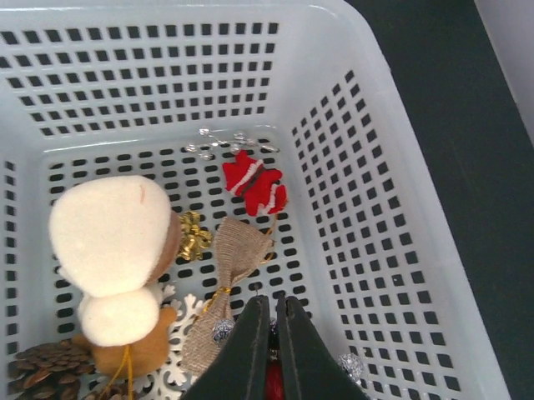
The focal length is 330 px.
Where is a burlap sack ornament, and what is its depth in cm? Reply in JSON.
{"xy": [242, 246], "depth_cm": 23.5}
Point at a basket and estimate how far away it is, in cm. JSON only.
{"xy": [110, 87], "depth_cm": 21.0}
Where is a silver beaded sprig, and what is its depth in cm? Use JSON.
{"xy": [204, 149], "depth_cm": 26.0}
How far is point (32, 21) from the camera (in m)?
0.167
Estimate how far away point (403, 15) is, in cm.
35.7
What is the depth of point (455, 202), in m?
0.299
